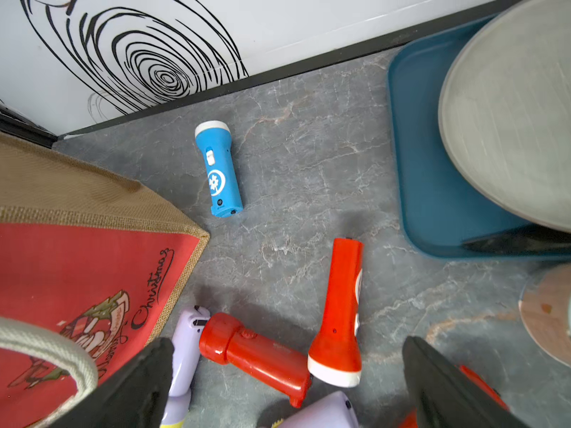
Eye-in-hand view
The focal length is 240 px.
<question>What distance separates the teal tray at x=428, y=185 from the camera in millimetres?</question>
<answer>234</answer>
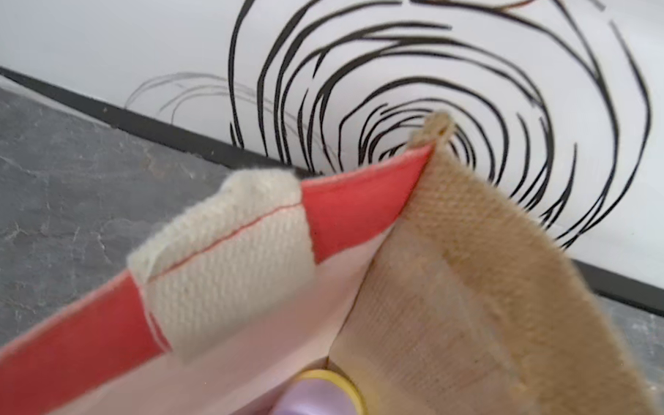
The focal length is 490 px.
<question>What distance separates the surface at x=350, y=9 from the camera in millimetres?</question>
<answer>327</answer>
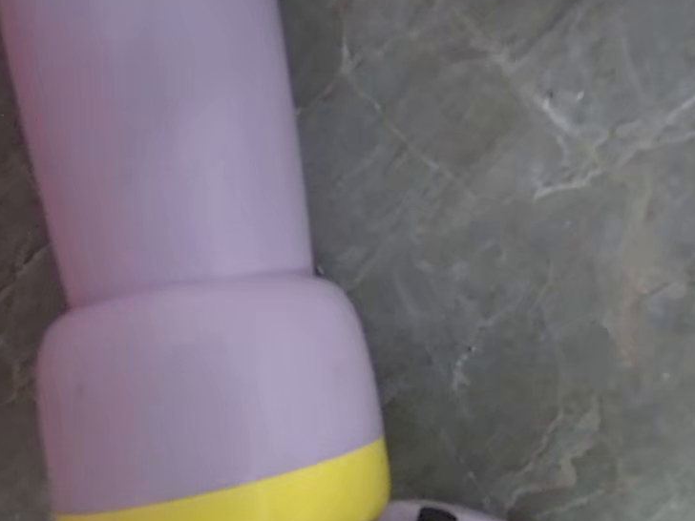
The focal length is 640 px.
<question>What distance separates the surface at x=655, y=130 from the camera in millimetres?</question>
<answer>102</answer>
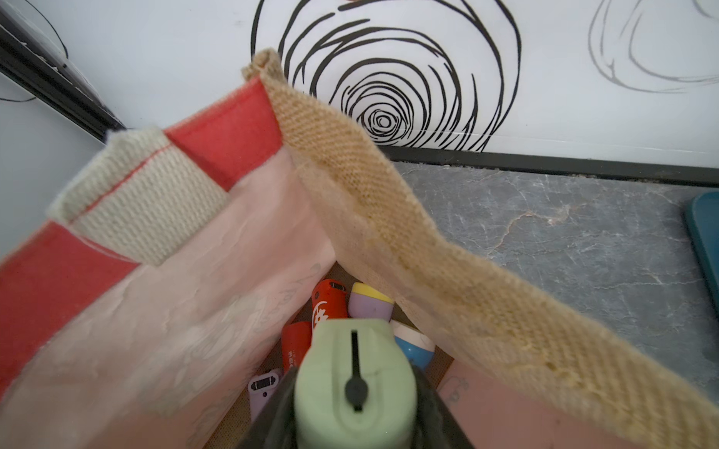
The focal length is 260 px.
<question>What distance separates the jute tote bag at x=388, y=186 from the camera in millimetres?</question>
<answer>76</answer>
